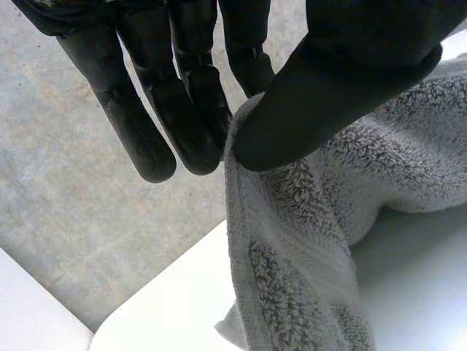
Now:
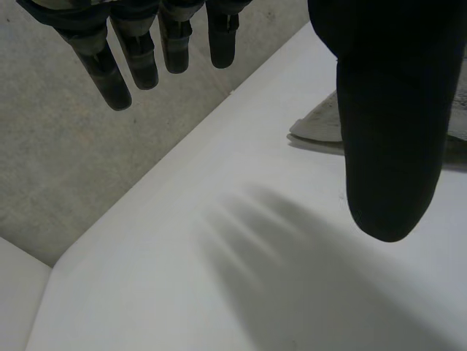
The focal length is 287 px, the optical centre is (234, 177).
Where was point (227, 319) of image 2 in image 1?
out of view
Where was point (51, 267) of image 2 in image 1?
[93, 332]
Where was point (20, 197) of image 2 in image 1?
[77, 259]
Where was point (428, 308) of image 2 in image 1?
out of view
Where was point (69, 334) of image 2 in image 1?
out of view
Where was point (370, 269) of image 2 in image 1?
out of view
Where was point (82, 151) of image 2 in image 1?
[139, 219]
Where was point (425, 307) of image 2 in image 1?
out of view
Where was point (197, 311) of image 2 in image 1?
out of view
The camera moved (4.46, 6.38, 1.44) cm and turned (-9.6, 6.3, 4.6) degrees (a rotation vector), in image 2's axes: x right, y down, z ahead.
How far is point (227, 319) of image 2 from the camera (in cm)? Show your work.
In image 1: out of view, so can't triangulate
Depth ≈ 20.2 cm
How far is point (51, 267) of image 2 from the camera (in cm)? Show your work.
In image 1: (93, 332)
Lens distortion: small
Without the rotation = (93, 332) rotated by (9.6, -6.3, -4.6) degrees = (75, 293)
Shift in y = 293 − 267 = 26 px
Pixels from centre = 293 − 177 = 116 px
Depth = (focal length × move down − pixels from centre × move ahead) / shift = (287 × 6.38 − 116 × 1.44) / 26 = (1831.06 − 167.04) / 26 = 1664.02 / 26 = 64.0 cm
